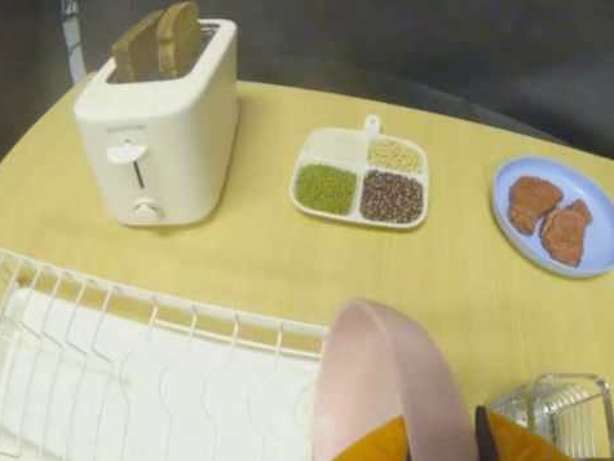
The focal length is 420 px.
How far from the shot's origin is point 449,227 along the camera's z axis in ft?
1.56

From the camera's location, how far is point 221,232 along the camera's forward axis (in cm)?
46.7

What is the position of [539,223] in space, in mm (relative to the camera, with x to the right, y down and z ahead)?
(290, -13, 476)

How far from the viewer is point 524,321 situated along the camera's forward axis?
39.3 cm

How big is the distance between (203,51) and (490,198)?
416mm

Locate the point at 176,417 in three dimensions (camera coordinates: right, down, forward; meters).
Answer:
(-0.127, 0.174, 0.323)

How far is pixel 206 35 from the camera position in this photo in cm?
45.3

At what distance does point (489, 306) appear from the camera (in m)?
0.41

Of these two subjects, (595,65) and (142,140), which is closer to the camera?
(142,140)

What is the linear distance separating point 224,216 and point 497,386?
35.5cm

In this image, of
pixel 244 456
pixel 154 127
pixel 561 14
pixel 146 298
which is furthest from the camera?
pixel 561 14

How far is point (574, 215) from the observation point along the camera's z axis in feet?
1.56

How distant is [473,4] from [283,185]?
0.44 meters

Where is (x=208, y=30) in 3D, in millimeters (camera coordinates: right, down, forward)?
(-144, -274, 462)

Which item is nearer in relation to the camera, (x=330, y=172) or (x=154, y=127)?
(x=154, y=127)

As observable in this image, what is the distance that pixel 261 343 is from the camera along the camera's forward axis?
1.220ft

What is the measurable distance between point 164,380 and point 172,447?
0.07 meters

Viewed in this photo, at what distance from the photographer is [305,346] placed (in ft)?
1.22

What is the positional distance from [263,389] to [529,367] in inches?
10.23

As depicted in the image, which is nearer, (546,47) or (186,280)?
(186,280)

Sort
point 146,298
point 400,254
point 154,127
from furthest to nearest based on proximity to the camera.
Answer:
point 400,254, point 146,298, point 154,127

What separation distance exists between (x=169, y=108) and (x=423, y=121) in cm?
41.1

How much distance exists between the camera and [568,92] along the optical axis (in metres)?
0.61
